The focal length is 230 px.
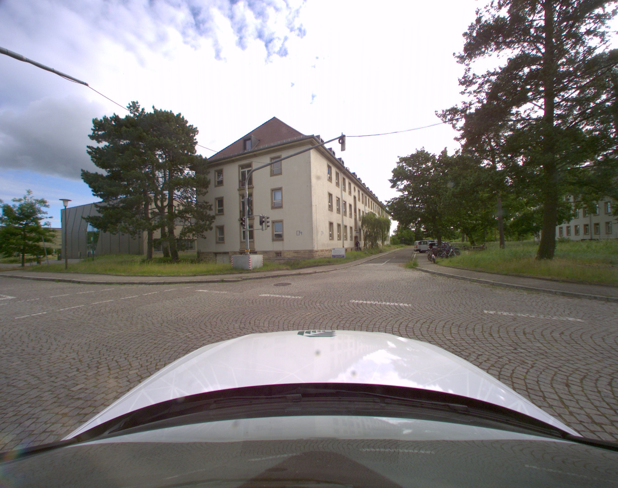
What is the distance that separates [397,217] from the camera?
2686 cm

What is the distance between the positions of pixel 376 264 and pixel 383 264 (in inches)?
19.4

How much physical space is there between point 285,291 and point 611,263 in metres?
15.6

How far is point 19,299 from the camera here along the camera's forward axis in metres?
8.09

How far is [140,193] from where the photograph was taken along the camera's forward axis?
21561 mm

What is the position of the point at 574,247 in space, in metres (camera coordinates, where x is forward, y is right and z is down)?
(15.84, 17.92, 0.35)

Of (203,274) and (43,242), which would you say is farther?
(43,242)

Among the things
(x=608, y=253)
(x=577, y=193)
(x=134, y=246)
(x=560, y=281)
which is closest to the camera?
(x=560, y=281)

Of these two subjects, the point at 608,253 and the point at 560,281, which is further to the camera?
the point at 608,253

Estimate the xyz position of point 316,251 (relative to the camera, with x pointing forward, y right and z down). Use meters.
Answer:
(23.53, 0.31, 0.87)

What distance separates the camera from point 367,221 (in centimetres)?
3896

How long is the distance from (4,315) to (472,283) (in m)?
14.4

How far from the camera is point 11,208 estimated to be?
22350 millimetres

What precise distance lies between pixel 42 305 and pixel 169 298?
3566mm

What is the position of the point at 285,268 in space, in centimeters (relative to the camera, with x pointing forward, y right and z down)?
(1505, -180, 167)

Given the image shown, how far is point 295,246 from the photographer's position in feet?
78.8

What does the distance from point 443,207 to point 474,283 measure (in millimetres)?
5628

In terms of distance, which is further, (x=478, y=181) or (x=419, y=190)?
(x=419, y=190)

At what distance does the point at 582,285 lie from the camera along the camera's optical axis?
7.33 metres

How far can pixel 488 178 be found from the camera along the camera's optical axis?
10661mm

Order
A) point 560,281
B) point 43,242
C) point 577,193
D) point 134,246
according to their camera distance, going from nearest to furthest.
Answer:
point 560,281, point 577,193, point 43,242, point 134,246

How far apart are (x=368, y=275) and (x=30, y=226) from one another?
110ft

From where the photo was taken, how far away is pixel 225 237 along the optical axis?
28015 millimetres
